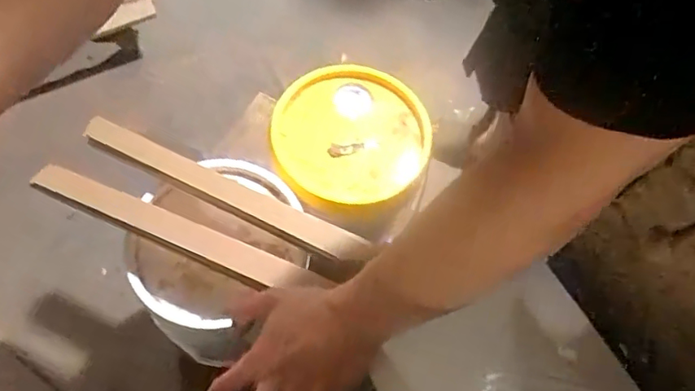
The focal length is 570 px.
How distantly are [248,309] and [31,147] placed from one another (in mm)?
708

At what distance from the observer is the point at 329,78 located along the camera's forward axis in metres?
1.09

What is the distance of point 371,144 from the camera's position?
3.456ft

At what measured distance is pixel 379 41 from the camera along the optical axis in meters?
1.61

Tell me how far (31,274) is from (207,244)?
0.43 meters

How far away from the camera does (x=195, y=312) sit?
894 mm

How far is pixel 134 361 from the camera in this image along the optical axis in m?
1.19

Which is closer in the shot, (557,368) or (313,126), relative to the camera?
(557,368)

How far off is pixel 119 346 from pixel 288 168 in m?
0.55

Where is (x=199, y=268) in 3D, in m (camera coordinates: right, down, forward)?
(-0.239, 0.118, 0.915)

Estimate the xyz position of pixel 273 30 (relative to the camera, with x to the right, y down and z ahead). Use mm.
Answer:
(-204, -451, 1548)

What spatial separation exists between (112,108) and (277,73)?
0.43 meters

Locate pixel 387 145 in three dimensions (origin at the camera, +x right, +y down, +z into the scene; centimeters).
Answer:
(7.5, -9.3, 105.3)

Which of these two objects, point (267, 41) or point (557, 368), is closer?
point (557, 368)

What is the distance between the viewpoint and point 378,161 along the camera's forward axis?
104.2 cm

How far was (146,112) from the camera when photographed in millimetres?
1467

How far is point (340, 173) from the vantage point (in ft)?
3.37

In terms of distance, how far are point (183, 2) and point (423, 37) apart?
0.67m

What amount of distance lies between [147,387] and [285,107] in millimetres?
647

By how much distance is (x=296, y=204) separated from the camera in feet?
3.26

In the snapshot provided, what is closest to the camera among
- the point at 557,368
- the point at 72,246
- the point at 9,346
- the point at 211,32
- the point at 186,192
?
the point at 557,368

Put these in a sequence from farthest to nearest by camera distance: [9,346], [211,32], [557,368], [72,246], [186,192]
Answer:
[211,32], [72,246], [9,346], [186,192], [557,368]

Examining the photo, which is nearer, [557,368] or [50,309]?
[557,368]
